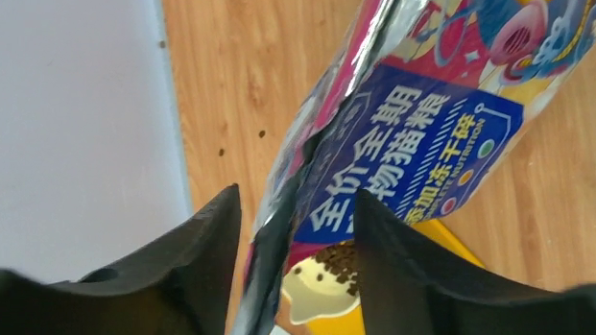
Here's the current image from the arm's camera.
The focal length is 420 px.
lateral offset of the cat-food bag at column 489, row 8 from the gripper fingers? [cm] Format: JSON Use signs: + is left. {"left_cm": -7.5}
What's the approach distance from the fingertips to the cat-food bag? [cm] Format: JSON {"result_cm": 6.4}
